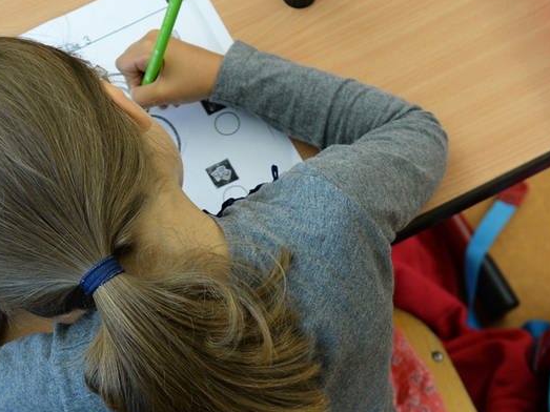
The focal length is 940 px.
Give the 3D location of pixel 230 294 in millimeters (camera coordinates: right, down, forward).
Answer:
(-31, 62, 650)

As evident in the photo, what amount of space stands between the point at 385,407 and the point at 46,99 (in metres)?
0.45

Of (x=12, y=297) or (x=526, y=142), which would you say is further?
(x=526, y=142)

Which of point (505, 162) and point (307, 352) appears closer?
point (307, 352)

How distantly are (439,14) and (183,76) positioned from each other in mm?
289

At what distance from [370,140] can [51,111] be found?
340mm

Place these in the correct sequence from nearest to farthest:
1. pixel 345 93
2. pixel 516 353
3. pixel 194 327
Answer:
pixel 194 327
pixel 345 93
pixel 516 353

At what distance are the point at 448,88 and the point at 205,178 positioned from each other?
27 cm

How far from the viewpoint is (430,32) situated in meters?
1.03

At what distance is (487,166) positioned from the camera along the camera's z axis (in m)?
0.99

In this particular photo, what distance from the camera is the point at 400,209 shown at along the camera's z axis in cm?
86

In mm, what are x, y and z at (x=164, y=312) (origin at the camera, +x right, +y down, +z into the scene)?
(-74, 71, 615)

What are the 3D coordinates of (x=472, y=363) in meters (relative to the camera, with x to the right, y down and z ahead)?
(0.30, 0.24, 1.45)

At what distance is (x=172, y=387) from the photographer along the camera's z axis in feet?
2.06

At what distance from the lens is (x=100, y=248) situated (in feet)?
2.09

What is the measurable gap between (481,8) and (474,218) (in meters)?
0.73

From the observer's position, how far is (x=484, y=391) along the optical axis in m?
1.45

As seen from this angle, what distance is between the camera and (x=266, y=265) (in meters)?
0.73

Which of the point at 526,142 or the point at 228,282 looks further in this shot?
the point at 526,142

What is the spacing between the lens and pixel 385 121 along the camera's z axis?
0.94 metres

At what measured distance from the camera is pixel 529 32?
3.42 feet

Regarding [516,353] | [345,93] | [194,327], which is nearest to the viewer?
[194,327]

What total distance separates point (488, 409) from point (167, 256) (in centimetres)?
85
